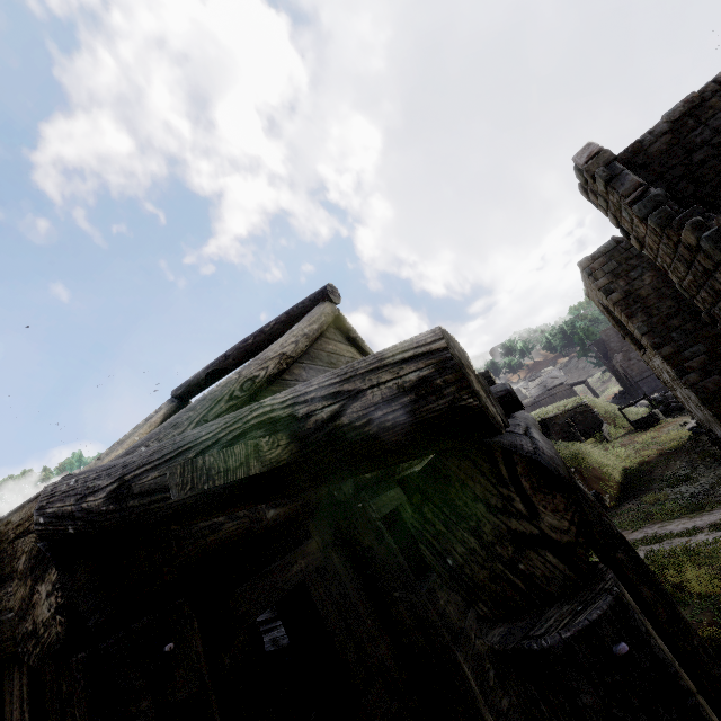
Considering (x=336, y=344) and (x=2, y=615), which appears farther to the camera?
(x=336, y=344)

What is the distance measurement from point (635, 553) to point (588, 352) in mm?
72769

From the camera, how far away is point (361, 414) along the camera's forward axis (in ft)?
4.11

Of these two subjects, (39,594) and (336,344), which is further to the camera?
(336,344)

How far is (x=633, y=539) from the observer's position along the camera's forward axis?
11844 mm

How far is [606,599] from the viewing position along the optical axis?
38.6 inches

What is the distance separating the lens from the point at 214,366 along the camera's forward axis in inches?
320

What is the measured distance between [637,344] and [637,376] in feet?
94.7

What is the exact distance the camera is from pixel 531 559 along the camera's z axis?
114 centimetres

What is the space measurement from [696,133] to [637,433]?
900 inches

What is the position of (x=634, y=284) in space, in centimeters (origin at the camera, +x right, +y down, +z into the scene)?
(1146, -318, 1505)

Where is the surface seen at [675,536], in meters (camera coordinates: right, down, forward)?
(9.42, 5.27, 10.78)

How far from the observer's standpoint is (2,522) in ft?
7.85

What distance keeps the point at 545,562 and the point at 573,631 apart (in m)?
0.20

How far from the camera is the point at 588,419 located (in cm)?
2980

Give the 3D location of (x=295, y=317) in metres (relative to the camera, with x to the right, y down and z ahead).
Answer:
(-1.27, -0.85, 7.05)

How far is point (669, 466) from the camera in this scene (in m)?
18.8

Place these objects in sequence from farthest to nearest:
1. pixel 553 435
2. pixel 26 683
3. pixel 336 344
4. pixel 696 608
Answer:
pixel 553 435, pixel 696 608, pixel 336 344, pixel 26 683

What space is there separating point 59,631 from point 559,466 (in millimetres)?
2351

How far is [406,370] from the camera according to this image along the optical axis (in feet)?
4.03

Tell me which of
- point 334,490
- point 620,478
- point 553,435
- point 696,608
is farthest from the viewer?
point 553,435

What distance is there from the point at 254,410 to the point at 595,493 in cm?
1977

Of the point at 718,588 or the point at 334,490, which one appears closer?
the point at 334,490
